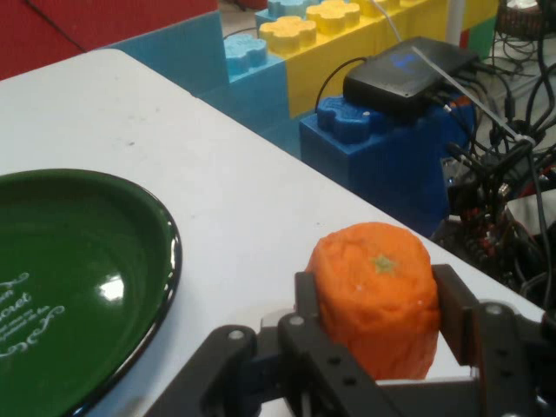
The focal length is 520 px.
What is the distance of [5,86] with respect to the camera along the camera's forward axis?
577mm

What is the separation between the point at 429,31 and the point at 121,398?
4.852 ft

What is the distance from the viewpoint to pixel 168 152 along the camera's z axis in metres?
0.443

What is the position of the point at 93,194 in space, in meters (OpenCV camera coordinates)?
(-0.125, -0.009, 0.357)

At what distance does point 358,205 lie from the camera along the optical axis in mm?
366

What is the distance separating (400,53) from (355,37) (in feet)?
1.200

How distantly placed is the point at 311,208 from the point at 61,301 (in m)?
0.170

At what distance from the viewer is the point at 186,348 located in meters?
0.282

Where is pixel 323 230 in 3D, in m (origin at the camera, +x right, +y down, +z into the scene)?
(0.030, 0.015, 0.348)

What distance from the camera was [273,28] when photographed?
124.4 centimetres

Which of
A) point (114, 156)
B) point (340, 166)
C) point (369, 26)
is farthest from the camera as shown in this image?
point (369, 26)

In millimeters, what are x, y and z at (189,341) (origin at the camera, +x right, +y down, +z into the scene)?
(-48, 73, 285)

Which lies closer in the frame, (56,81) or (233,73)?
(56,81)

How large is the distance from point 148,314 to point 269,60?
1.004 meters

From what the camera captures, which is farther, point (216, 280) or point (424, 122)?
point (424, 122)

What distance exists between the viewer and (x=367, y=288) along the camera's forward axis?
16.5 cm

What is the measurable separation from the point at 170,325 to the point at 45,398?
0.070 m

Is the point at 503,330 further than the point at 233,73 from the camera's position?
No

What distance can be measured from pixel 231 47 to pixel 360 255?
1.075m

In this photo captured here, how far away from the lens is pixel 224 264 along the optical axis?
331mm

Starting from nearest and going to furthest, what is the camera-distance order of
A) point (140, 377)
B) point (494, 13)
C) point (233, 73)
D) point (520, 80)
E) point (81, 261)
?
point (140, 377) → point (81, 261) → point (233, 73) → point (494, 13) → point (520, 80)

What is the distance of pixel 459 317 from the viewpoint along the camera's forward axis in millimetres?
153

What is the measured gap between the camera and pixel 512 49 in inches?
89.96
